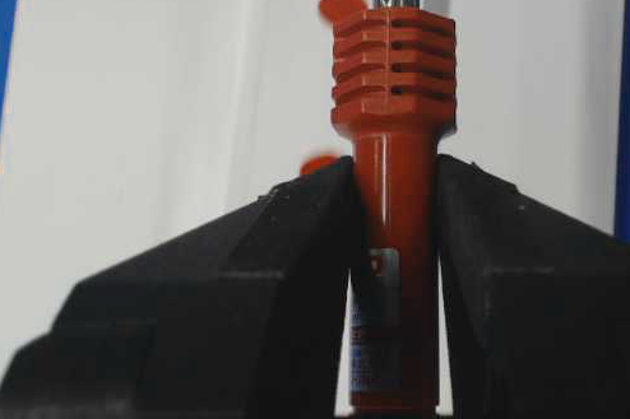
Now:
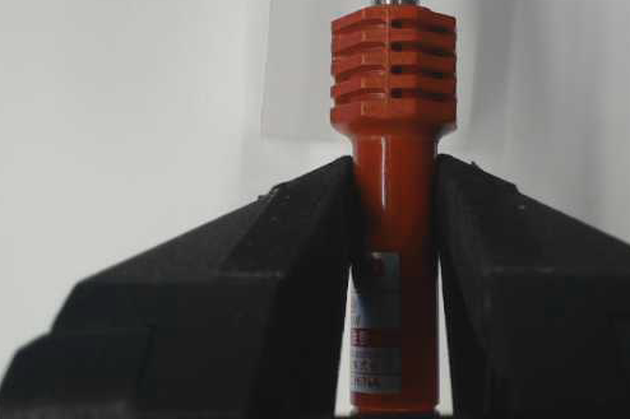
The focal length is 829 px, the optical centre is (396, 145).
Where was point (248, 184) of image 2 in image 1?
hidden
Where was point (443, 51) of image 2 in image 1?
on the gripper
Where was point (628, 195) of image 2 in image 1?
hidden
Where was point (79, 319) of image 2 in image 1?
on the gripper
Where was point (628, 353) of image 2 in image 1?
on the gripper
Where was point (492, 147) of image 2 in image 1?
hidden
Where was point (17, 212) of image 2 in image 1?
hidden
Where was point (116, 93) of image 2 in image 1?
hidden
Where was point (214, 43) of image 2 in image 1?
hidden
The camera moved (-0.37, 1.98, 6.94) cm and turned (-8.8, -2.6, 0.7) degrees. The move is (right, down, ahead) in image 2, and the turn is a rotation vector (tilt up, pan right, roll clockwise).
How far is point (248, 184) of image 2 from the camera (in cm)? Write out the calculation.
Same point in image 1: hidden, so can't triangulate
Depth: about 23.5 cm
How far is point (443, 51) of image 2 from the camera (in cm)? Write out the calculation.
Same point in image 1: it moves with the camera, so can't triangulate
Depth: about 15.5 cm
